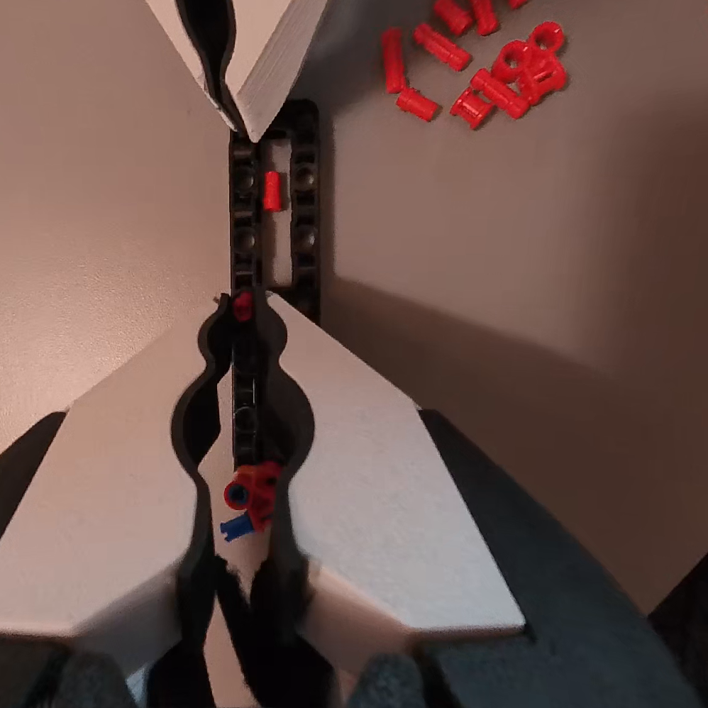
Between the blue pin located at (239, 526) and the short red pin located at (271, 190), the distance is nine centimetres.
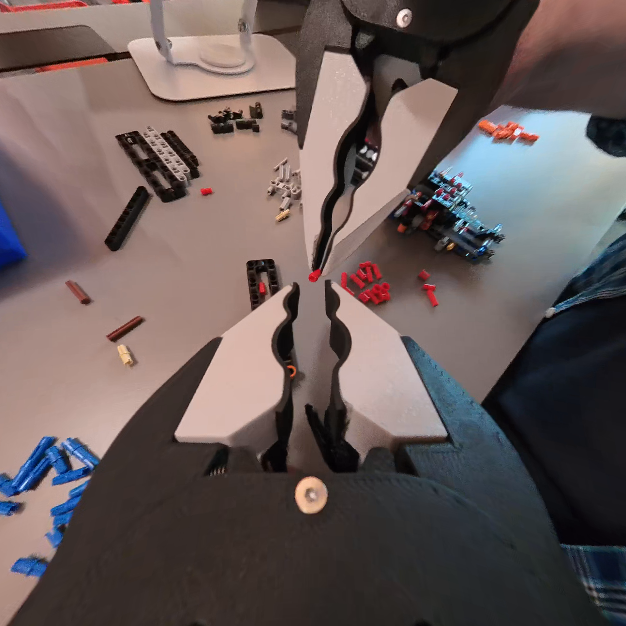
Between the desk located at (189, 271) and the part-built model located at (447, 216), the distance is twenty-five centimetres.
